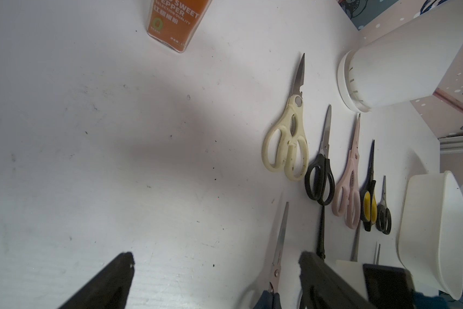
1. Along the approach direction, how far must the gripper still advance to reach the pink scissors, in centimeters? Round it.
Approximately 20 cm.
2. Should the TCP slide left or right to align with the pink scissors?
Right.
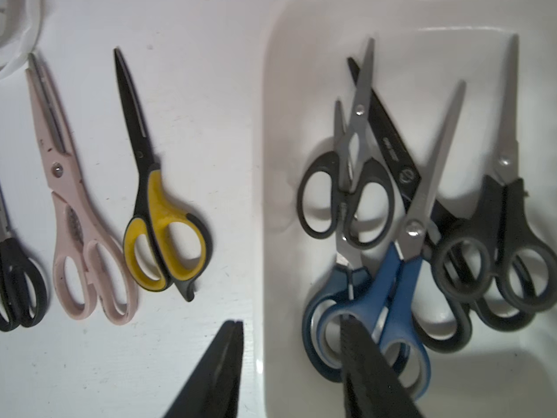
3. Along the approach direction, how far must the gripper still advance to reach the black scissors at pixel (495,231), in centimeters? Round it.
Approximately 7 cm.
4. Should the TCP slide left or right to align with the blue scissors at pixel (389,294)?
Right.
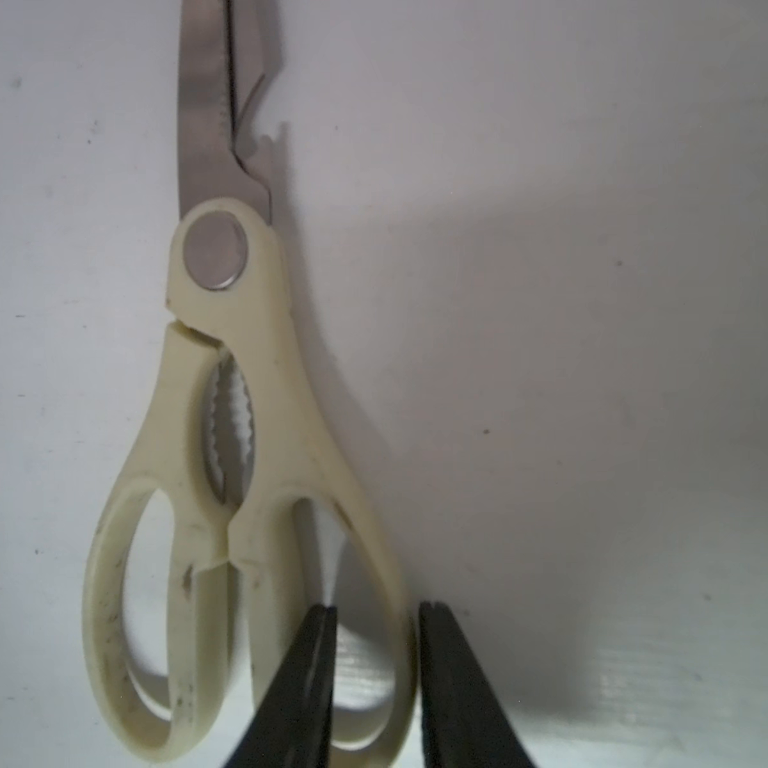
5. Should the TCP slide left or right to align with the scissors?
Left.
